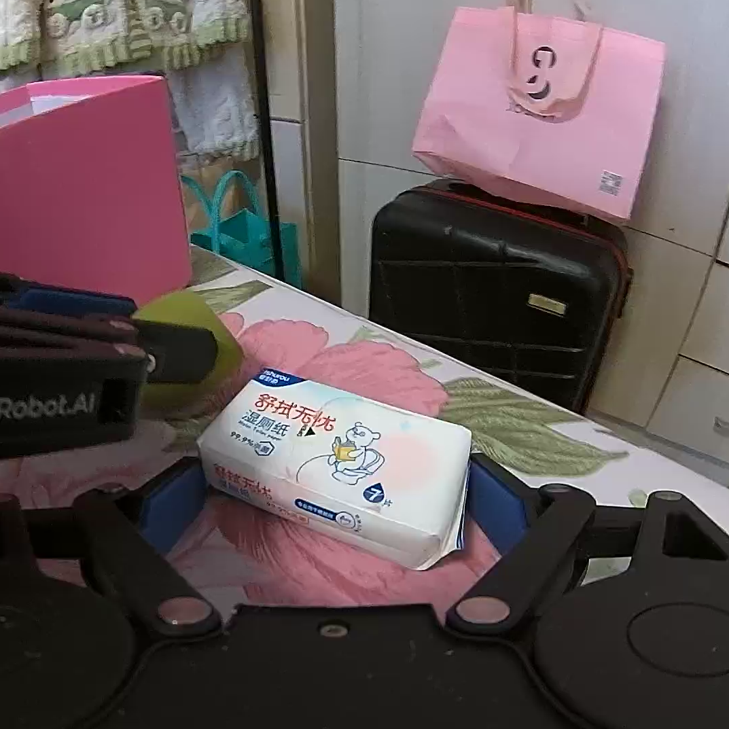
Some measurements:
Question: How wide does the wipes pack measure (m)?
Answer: 0.039

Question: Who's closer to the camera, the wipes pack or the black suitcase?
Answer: wipes pack

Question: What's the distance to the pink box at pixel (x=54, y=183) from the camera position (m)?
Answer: 0.178

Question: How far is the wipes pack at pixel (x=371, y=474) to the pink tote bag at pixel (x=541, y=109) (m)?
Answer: 0.613

